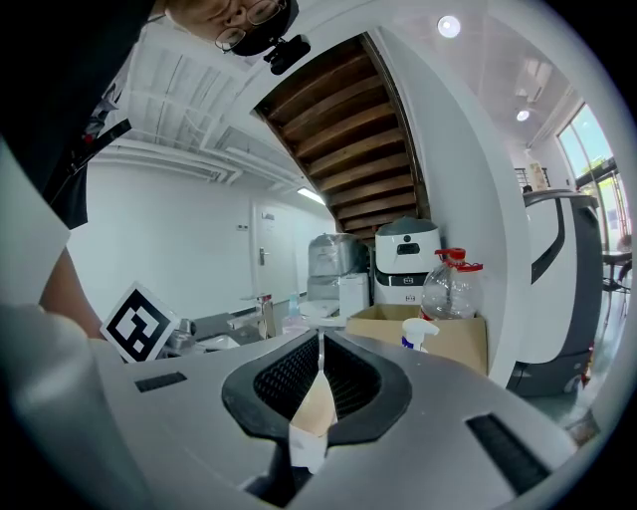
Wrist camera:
Measured from the camera, the spot at 333,153 is 5.0 feet away.
Seen from the camera, the spot at 350,133 lies at a depth of 4.2 feet.
The camera sees the spot at 251,244 at a depth of 8.1 feet.
From the viewpoint of this photo, the spot at 285,284 is 9.8 feet away.
